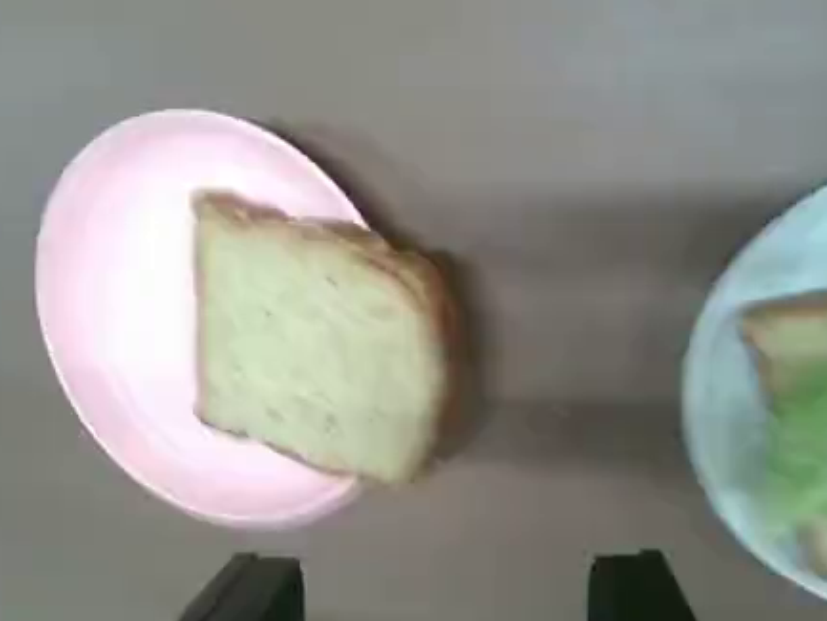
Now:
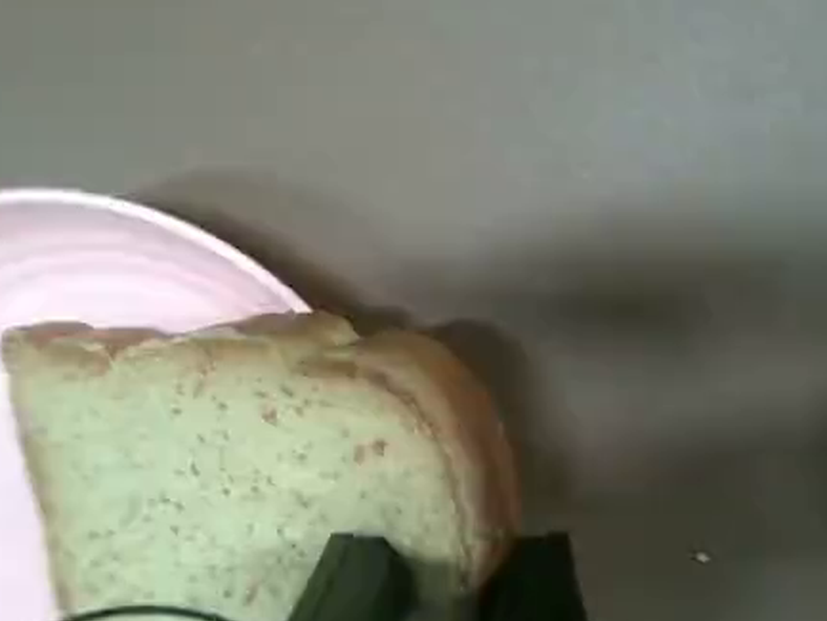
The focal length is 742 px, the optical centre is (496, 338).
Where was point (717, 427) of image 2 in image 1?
[581, 338]
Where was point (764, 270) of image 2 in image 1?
[625, 257]
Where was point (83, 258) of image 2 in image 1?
[232, 156]
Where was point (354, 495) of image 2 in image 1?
[373, 328]
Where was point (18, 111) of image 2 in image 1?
[202, 49]
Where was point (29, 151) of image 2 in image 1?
[204, 76]
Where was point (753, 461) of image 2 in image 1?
[597, 362]
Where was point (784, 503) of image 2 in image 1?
[609, 389]
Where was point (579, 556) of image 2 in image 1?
[490, 396]
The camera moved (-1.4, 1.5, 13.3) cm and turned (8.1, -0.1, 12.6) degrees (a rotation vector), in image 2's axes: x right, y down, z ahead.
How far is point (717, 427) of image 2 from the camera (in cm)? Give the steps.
Same point in image 1: (581, 338)
Lens distortion: small
Without the rotation = (581, 338) rotated by (-8.1, 0.1, -12.6) degrees = (593, 424)
Disparity in x = 593 − 717 = -124 px
Pixels from centre = 593 − 496 = 97 px
Depth = (focal length × move right − pixels from centre × move ahead) / disparity = (742 × (-1.4) − 97 × 13.3) / (-124) = (-1038.8 − 1290.1) / (-124) = -2328.9 / (-124) = 18.8 cm
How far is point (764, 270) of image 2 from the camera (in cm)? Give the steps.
Same point in image 1: (625, 257)
Lens distortion: small
Without the rotation = (625, 257) rotated by (-8.1, 0.1, -12.6) degrees = (616, 335)
Disparity in x = 616 − 764 = -148 px
Pixels from centre = 616 − 496 = 120 px
Depth = (focal length × move right − pixels from centre × move ahead) / disparity = (742 × (-1.4) − 120 × 13.3) / (-148) = (-1038.8 − 1596) / (-148) = -2634.8 / (-148) = 17.8 cm
